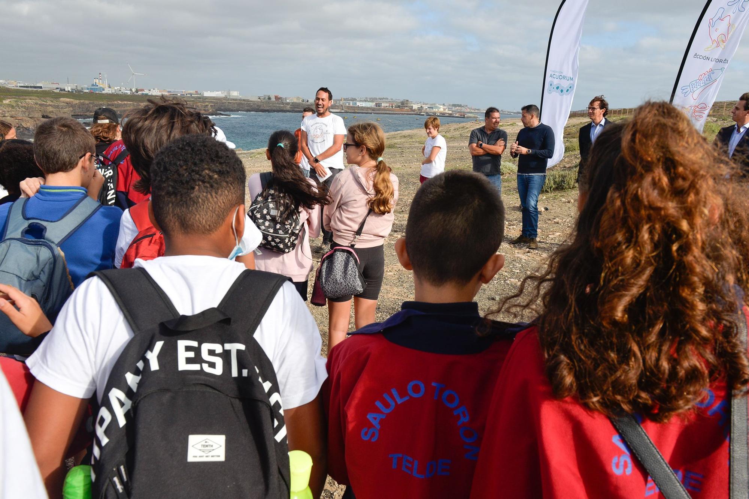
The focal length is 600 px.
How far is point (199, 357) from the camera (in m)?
1.141
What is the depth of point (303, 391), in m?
1.291
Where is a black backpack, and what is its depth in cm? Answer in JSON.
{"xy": [273, 219], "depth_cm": 247.9}
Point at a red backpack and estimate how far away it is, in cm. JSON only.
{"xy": [143, 237], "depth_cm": 166.9}
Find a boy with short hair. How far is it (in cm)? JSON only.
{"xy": [190, 291], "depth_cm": 121.9}
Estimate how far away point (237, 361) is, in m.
1.159
